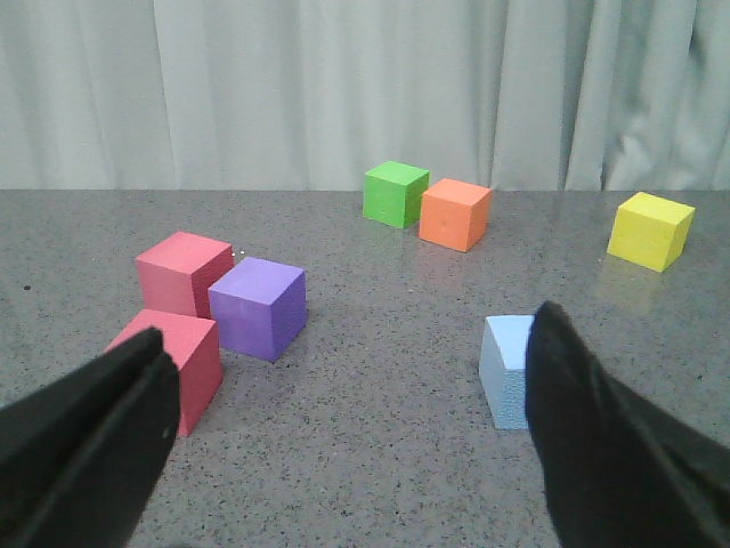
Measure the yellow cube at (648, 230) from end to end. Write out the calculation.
True size ~ 8.2 cm
Edges: (614, 219), (685, 242)
Size in pixels = sqrt((685 - 614)**2 + (242 - 219)**2) = 75 px
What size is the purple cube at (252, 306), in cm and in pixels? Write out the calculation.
True size ~ 8.9 cm
Edges: (210, 297), (305, 319)
Size in pixels = sqrt((305 - 210)**2 + (319 - 297)**2) = 98 px
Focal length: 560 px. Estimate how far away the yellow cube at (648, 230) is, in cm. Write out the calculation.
Distance = focal length * true size / size in pixels = 560 * 8.2 / 75 = 61.2 cm
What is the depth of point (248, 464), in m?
0.388
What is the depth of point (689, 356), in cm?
49.5
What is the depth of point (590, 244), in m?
0.670
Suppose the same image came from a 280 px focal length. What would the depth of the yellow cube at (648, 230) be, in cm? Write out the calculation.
Distance = focal length * true size / size in pixels = 280 * 8.2 / 75 = 30.6 cm
